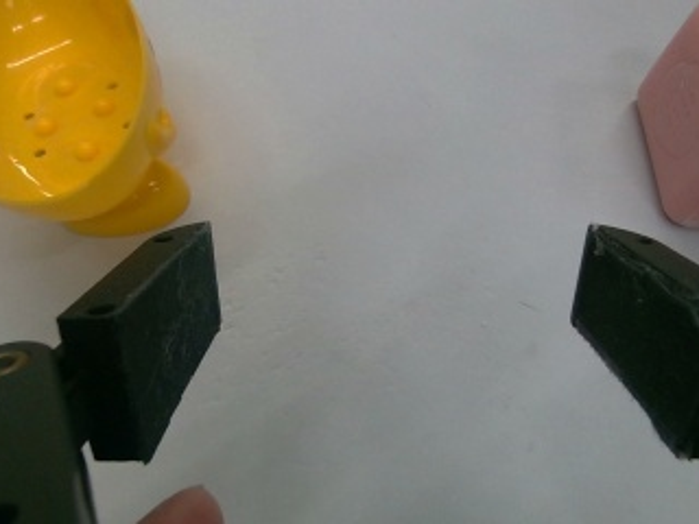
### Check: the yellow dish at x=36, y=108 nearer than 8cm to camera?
Nope

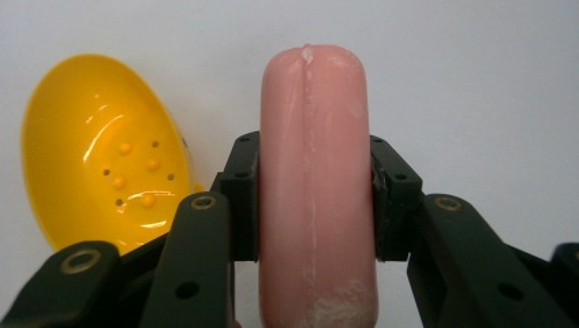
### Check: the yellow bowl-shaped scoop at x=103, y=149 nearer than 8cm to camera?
Nope

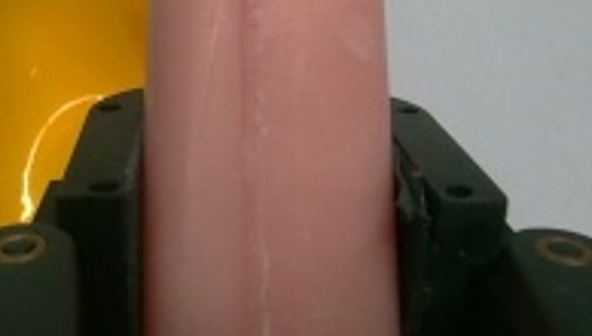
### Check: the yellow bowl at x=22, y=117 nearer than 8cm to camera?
Nope

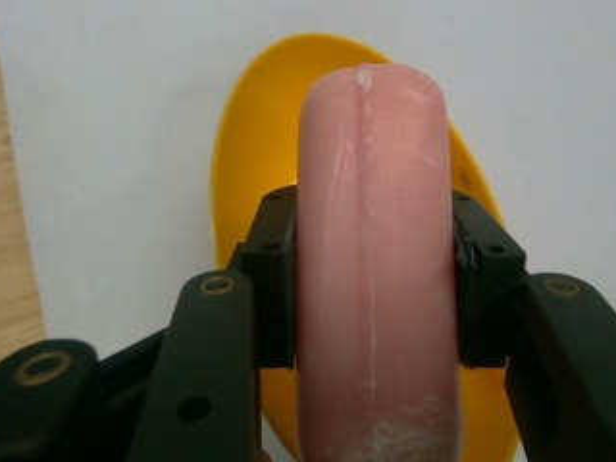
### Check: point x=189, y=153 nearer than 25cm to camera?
Yep

